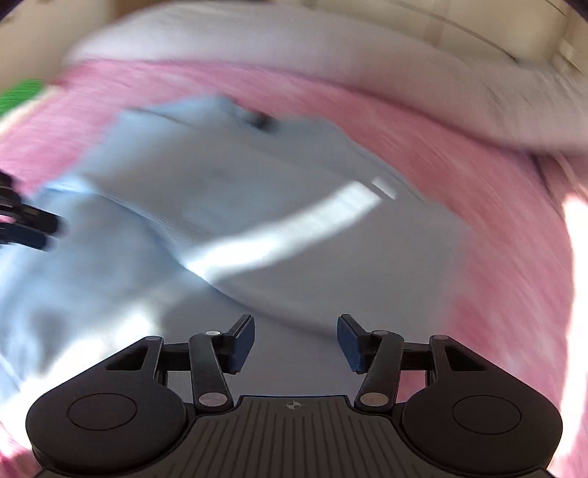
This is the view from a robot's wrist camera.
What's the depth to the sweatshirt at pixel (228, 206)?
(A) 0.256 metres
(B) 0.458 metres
(A) 0.256 metres
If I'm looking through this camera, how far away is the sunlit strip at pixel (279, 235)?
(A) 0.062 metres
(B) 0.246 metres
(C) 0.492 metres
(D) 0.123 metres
(B) 0.246 metres
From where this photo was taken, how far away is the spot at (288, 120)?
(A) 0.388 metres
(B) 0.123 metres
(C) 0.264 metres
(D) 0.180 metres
(A) 0.388 metres
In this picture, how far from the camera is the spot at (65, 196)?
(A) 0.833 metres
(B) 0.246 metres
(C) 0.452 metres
(B) 0.246 metres
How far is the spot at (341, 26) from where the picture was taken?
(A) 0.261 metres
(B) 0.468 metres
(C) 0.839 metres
(B) 0.468 metres
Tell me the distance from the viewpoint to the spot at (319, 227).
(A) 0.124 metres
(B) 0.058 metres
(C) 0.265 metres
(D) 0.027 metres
(C) 0.265 metres
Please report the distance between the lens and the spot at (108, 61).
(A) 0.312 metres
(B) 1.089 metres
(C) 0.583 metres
(C) 0.583 metres
